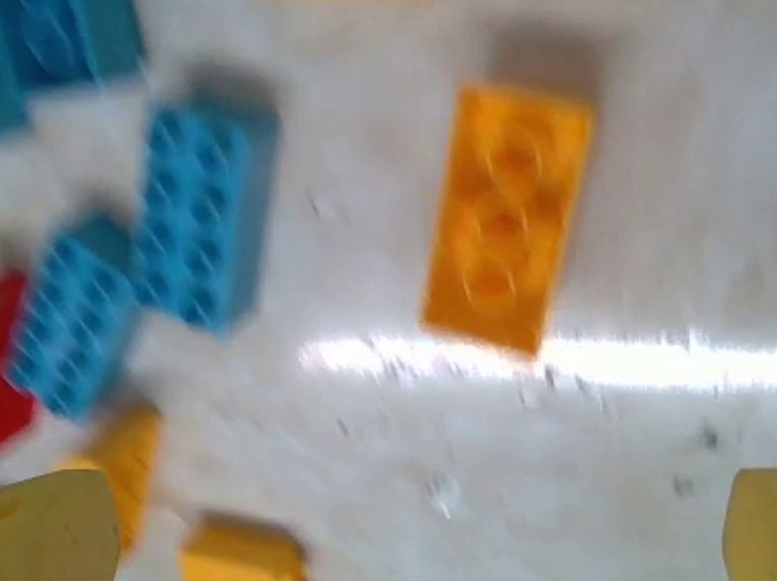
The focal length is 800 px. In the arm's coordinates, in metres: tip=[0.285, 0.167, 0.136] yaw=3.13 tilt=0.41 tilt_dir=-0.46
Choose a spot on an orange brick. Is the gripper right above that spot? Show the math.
Orange brick: pixel (507, 216)
Going straight down, the gripper lands at: (593, 221)
Offset right in the image ≈ -0.018 m
Offset up in the image ≈ 0.005 m
Image right, in the arm's axes = (cos(yaw), sin(yaw)) = (cos(3.13), sin(3.13)) = (-1.000, 0.012)
Image up, in the arm's axes = (-sin(yaw), cos(yaw)) = (-0.012, -1.000)
Move = offset right * image right + offset up * image up = -0.018 * (-1.000, 0.012) + 0.005 * (-0.012, -1.000) = (0.018, -0.005) m
Goal = tip + move = (0.285, 0.167) + (0.018, -0.005) = (0.303, 0.162) m
Length of the move = sqrt(0.018^2 + (-0.005)^2) = 0.019 m
Lined up (within 0.02 m)? 0.019 < 0.02, so yes
